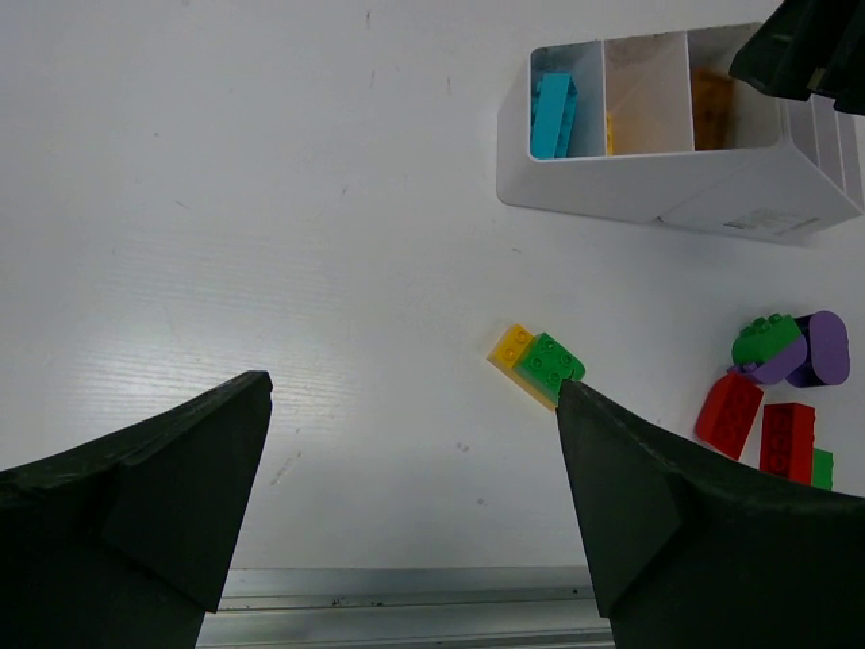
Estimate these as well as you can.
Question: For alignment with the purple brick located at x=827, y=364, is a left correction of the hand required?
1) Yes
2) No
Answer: 2)

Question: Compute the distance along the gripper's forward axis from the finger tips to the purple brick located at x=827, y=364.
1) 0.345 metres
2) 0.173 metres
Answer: 2)

